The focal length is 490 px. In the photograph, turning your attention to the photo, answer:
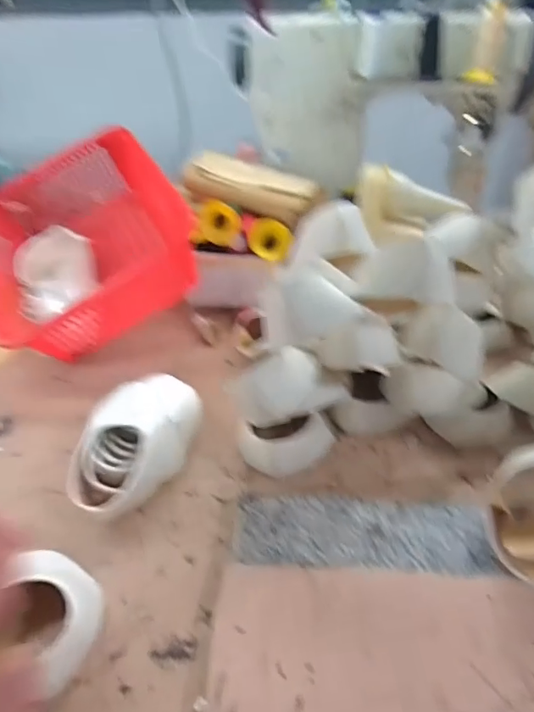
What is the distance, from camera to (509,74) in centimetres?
90.7

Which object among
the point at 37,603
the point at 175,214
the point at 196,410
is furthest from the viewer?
the point at 175,214

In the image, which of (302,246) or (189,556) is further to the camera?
(302,246)

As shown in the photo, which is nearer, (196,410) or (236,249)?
(196,410)

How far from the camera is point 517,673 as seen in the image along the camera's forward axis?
0.380 metres

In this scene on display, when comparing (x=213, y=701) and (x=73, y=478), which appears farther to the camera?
(x=73, y=478)

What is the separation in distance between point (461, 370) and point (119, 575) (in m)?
0.421

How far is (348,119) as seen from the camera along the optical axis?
3.098 ft

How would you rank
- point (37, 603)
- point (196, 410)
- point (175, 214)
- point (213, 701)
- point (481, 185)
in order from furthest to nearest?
point (481, 185), point (175, 214), point (196, 410), point (37, 603), point (213, 701)

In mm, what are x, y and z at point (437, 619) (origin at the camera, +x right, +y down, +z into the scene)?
(143, 221, 410)

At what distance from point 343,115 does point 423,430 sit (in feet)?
2.103

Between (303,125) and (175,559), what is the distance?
83.5cm

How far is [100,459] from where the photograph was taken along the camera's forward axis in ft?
1.730

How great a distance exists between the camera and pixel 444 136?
1004 millimetres

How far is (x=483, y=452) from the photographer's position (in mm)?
586

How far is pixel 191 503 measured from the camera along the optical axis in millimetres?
537

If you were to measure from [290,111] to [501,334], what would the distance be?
0.588 m

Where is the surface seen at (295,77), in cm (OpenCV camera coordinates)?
(5.3, -52.5, 92.1)

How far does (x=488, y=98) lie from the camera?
3.072 feet

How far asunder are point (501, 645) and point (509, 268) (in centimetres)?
46.5

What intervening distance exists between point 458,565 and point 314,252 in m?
0.434

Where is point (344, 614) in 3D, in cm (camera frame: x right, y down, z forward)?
(6.6, 22.0, 41.5)

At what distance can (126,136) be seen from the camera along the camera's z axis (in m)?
0.850
